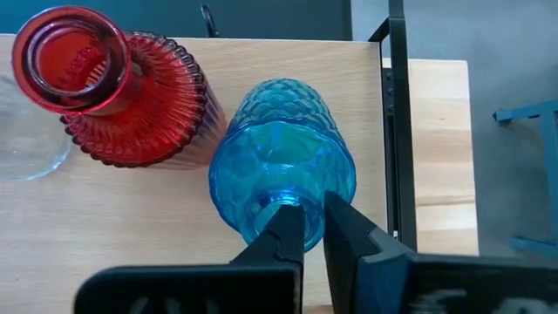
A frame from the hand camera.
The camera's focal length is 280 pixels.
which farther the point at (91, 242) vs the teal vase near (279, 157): The point at (91, 242).
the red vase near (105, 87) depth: 3.0 inches.
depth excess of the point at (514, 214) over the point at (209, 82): 41.6 inches.
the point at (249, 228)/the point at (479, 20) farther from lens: The point at (479, 20).
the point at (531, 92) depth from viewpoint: 51.8 inches.
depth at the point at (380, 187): 8.4 inches.
